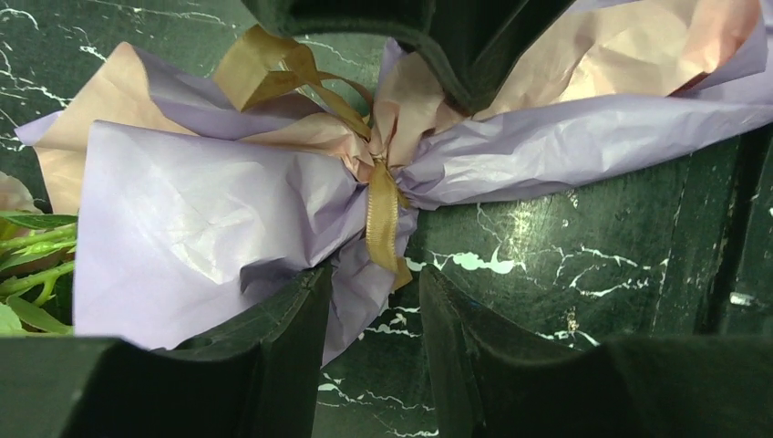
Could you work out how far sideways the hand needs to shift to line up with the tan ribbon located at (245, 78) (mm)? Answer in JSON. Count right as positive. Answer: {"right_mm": -36}
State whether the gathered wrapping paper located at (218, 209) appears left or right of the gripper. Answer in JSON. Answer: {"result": "left"}
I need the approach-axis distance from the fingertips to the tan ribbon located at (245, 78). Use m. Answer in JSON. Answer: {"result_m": 0.020}
